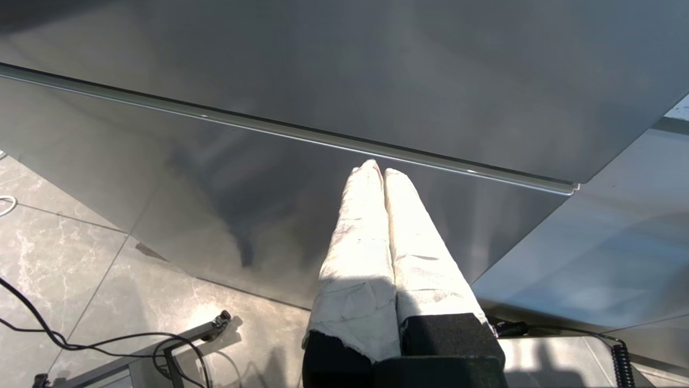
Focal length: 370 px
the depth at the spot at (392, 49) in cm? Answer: Approx. 17.0 cm
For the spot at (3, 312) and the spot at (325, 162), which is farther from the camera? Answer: The spot at (3, 312)
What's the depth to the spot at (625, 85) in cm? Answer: Approx. 15.7 cm
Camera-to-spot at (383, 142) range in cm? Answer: Approx. 23.3 cm
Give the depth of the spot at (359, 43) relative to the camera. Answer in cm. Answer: Approx. 17.2 cm
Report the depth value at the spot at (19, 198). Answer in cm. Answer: Approx. 106.5 cm
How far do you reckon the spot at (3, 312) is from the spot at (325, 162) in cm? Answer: Approx. 110.4 cm
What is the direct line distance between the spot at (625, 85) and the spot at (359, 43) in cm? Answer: Approx. 11.7 cm
